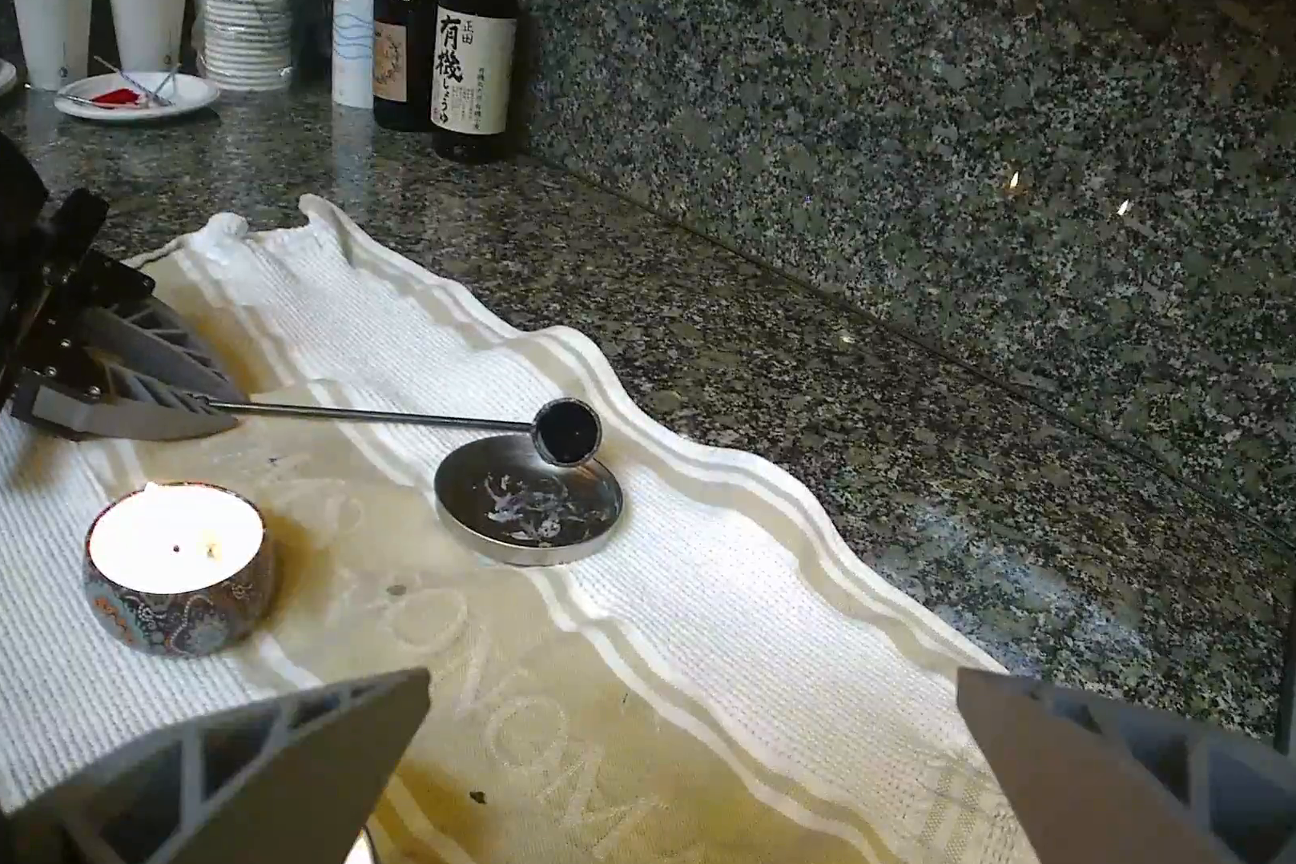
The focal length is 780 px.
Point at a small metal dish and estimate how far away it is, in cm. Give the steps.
Pixel: (520, 508)
Endpoints: (436, 469), (609, 533)
Apparent size = √((609 - 436)² + (533 - 469)²) = 184 px
Real size ≈ 8.3 cm
Distance from the camera = focal length · real size / apparent size = 780 · 8.3 / 184 = 35.2 cm
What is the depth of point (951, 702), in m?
0.311
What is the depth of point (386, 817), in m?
0.225
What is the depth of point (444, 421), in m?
0.380
